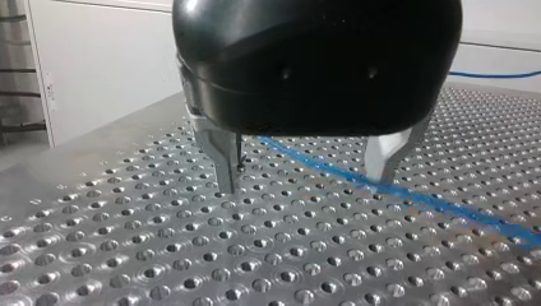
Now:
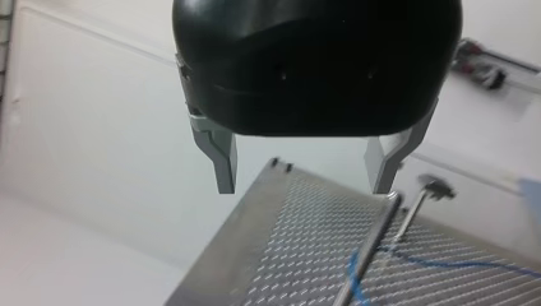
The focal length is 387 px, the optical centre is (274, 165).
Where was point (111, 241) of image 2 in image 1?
hidden
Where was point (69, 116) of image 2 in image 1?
[97, 89]
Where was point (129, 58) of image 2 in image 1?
[132, 16]
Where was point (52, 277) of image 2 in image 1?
hidden
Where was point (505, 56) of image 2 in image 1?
out of view
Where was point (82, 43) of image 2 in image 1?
[89, 15]
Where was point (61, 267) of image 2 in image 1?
hidden
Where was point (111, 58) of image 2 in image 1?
[117, 21]
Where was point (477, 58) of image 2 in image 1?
out of view
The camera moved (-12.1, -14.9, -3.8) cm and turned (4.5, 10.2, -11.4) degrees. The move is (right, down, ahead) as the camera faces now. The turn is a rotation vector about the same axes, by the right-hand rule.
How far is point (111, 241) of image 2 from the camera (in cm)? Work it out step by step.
Match in image 1: hidden, so can't triangulate
Depth by eye ≈ 146.3 cm
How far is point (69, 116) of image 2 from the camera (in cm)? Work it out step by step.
Match in image 1: (97, 89)
Lens distortion: small
Corrected for the turn = (97, 89) rotated by (-4.5, -10.2, 11.4) degrees = (28, 71)
Parallax in y = 71 − 116 = -45 px
Pixels from centre = 71 − 165 = -94 px
Depth = (focal length × move down − pixels from centre × move ahead) / parallax = (387 × (-14.9) − (-94) × (-3.8)) / (-45) = (-5766.3 − 357.2) / (-45) = -6123.5 / (-45) = 136.1 cm
